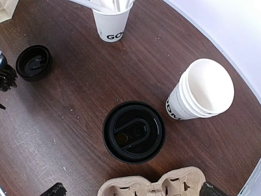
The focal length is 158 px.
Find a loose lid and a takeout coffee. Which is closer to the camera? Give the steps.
Loose lid: at (33, 62), depth ≈ 31.4 cm
Takeout coffee: at (134, 132), depth ≈ 20.7 cm
Compare the depths: 20.7 < 31.4
Closer: takeout coffee
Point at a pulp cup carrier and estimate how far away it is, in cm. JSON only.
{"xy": [151, 195], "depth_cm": 26.1}
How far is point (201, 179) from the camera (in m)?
0.276
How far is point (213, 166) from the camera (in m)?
0.328
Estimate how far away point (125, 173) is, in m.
0.306
